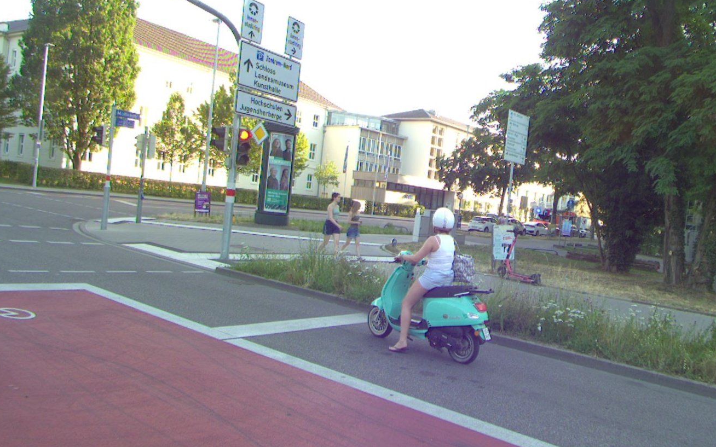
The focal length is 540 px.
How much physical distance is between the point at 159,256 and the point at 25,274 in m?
4.13

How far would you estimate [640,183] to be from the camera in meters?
18.2

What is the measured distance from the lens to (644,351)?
20.9ft

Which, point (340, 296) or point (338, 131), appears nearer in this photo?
point (340, 296)

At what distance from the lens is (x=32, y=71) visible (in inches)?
1580

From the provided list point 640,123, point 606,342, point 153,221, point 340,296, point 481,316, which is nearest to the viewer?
point 481,316

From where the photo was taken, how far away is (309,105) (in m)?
75.0

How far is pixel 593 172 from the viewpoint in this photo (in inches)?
771

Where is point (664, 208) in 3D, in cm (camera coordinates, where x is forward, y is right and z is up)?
(1833, 1110, 53)

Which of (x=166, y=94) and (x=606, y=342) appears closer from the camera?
(x=606, y=342)

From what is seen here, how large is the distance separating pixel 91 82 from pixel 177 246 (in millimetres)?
29721

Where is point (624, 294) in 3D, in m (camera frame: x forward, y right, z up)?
(11.57, 6.01, -1.54)

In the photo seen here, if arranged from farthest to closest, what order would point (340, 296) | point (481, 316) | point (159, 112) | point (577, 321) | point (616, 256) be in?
1. point (159, 112)
2. point (616, 256)
3. point (340, 296)
4. point (577, 321)
5. point (481, 316)

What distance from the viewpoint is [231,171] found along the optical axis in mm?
53046

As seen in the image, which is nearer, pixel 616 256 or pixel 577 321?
pixel 577 321

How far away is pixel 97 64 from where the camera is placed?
130 ft

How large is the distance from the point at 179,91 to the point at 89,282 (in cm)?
5495

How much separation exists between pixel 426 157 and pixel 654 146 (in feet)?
206

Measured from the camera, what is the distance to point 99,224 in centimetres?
1900

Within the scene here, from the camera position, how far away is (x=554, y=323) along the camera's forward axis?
24.8ft

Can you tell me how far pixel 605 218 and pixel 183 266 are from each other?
14.9m

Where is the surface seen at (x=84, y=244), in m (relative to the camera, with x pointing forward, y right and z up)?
(13.67, -6.37, -0.47)

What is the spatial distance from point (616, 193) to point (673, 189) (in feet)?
11.0
